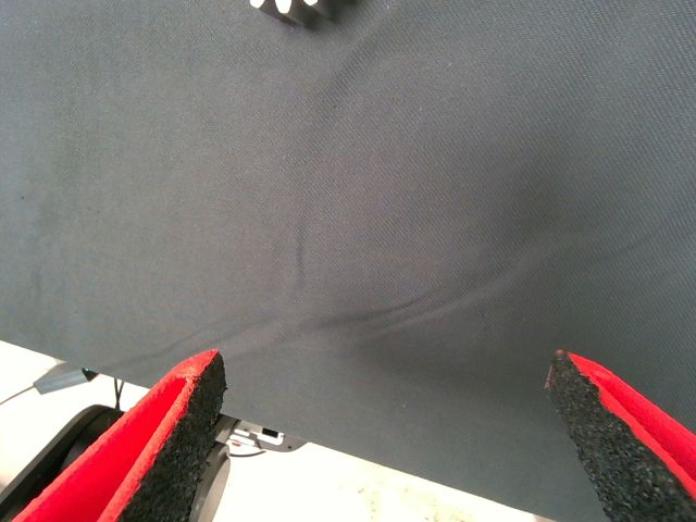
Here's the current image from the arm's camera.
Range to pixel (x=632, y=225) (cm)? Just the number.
14.1

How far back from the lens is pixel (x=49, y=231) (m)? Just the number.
0.177

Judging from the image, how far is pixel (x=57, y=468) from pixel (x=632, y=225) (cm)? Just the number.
57.2

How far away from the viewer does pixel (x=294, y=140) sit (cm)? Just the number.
14.8

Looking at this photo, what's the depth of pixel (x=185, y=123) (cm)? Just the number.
15.1

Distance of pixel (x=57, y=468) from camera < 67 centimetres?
yes

